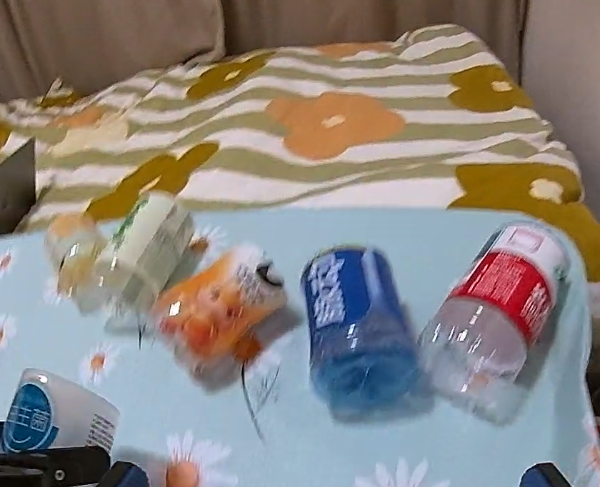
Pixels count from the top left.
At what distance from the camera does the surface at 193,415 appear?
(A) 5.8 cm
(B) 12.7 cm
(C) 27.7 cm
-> (C)
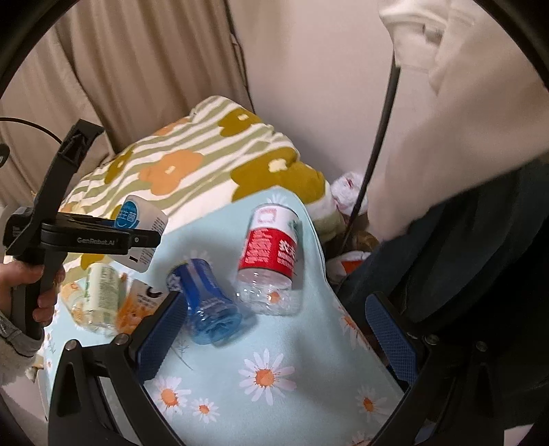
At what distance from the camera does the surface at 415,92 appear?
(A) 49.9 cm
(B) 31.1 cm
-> (B)
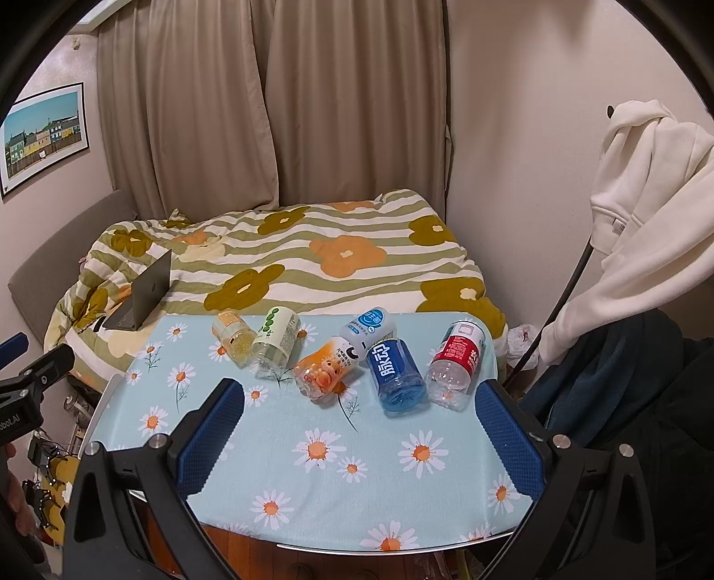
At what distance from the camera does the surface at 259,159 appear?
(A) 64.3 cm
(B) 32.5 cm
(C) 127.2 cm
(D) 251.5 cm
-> (C)
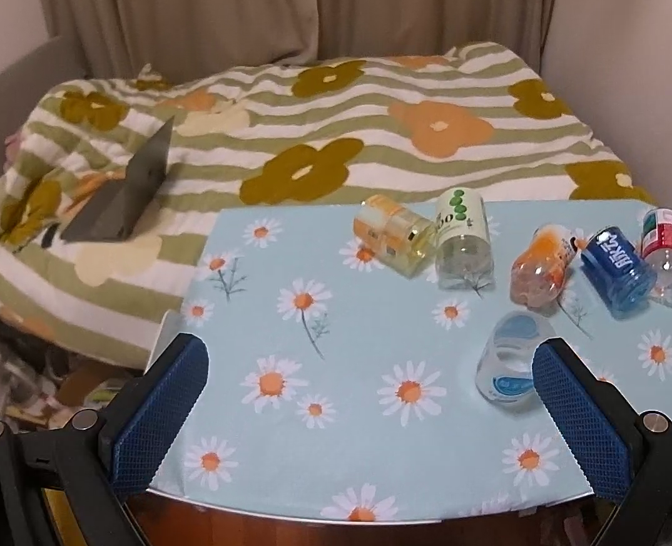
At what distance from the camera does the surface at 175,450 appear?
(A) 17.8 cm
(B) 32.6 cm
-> (B)
